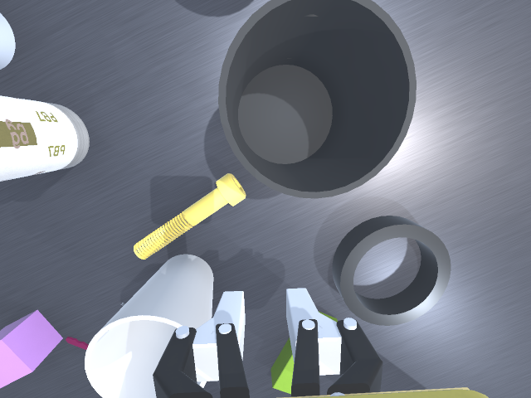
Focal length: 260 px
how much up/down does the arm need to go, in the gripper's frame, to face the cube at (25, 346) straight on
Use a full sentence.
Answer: In the eye-in-hand camera, the up/down gap between the gripper's aim and the cube at (25, 346) is 9.7 centimetres down.
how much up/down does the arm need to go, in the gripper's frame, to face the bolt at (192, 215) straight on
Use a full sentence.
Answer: In the eye-in-hand camera, the up/down gap between the gripper's aim and the bolt at (192, 215) is 1.4 centimetres up.
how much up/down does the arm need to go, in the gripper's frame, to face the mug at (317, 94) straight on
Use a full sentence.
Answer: In the eye-in-hand camera, the up/down gap between the gripper's aim and the mug at (317, 94) is 10.8 centimetres up.
